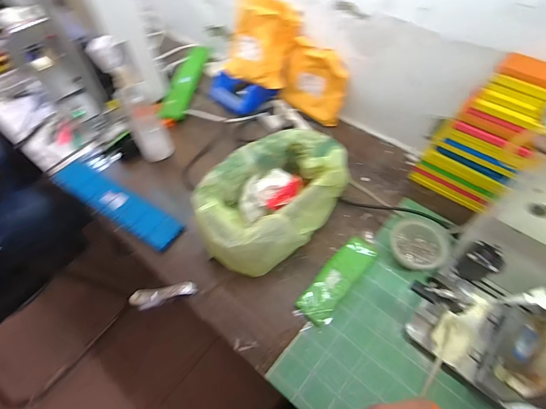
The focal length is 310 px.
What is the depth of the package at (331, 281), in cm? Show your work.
Opposite edges: (367, 240), (307, 319)
True size ≈ 18.1 cm
Size in the image = √((367 − 307)² + (319 − 240)²) = 99 px
Depth = focal length × true size ÷ size in the image = 310 × 18.1 ÷ 99 = 56.7 cm
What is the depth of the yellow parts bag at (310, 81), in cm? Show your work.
Opposite edges: (330, 49), (303, 114)
True size ≈ 17.4 cm
Size in the image = √((330 − 303)² + (114 − 49)²) = 70 px
Depth = focal length × true size ÷ size in the image = 310 × 17.4 ÷ 70 = 77.1 cm
